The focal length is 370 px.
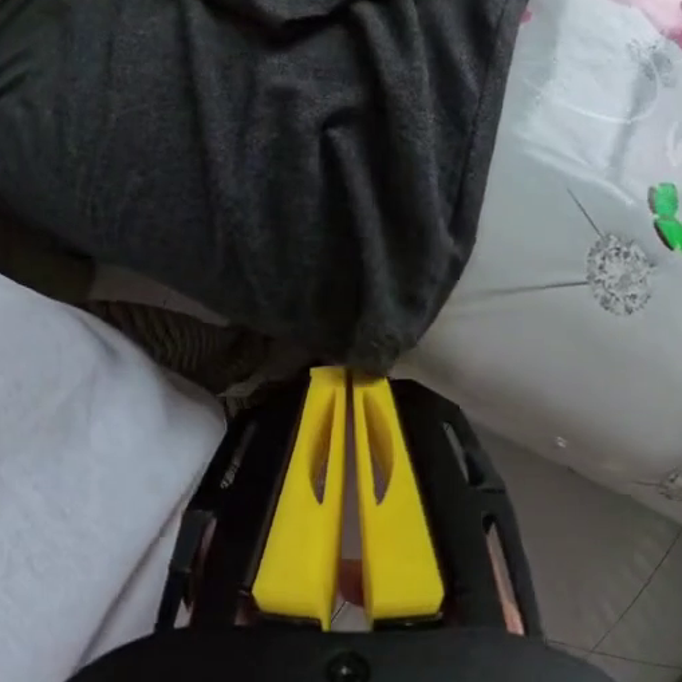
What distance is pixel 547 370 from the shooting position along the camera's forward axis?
144 millimetres

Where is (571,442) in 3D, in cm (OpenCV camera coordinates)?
(11.0, 4.6, 15.4)

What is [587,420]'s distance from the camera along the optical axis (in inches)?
5.68

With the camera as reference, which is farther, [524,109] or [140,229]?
[140,229]

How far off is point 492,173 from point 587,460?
0.14 metres

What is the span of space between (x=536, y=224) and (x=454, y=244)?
3.8cm

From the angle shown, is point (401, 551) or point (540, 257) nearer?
point (401, 551)

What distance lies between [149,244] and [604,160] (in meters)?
0.22

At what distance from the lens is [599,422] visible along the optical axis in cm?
14.2

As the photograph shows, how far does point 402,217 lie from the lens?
132 millimetres

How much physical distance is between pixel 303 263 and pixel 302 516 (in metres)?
0.11

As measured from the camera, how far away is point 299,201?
0.14 m

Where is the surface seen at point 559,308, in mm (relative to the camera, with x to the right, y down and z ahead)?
(89, -15, 139)

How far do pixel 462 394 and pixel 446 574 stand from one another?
0.11 m

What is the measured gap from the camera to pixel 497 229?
142 mm

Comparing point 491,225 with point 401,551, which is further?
point 491,225

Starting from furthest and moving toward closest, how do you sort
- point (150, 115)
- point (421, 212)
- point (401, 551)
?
point (150, 115), point (421, 212), point (401, 551)

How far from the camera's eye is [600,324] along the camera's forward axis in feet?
0.44

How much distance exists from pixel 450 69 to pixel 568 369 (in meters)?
0.14

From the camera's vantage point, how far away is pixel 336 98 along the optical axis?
5.39 inches

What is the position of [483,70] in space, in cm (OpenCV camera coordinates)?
(6.1, -11.8, 13.3)

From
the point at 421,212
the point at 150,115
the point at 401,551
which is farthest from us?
the point at 150,115

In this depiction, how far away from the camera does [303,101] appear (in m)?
0.14
